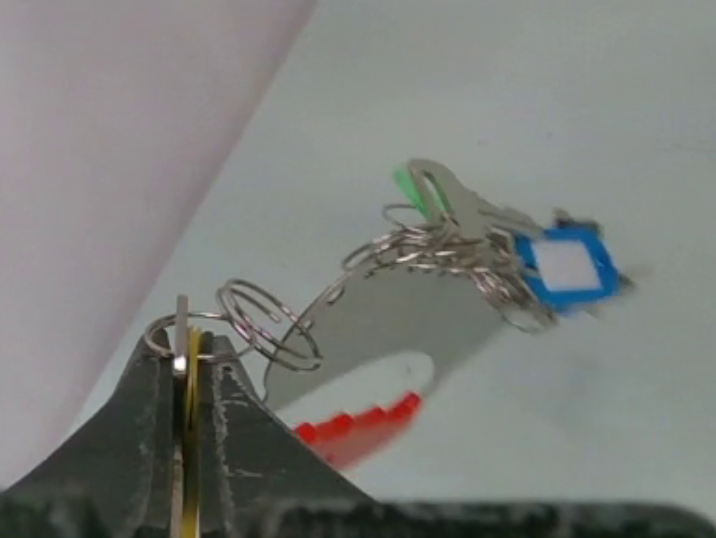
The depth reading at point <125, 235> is 64 centimeters.
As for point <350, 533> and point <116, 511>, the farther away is point <116, 511>.
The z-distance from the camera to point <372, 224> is 54 centimeters.
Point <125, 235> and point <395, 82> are 25 centimeters apart.
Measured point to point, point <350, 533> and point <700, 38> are 47 centimeters apart.
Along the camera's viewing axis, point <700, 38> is 46 centimeters out.
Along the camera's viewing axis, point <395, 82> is 58 centimeters out.
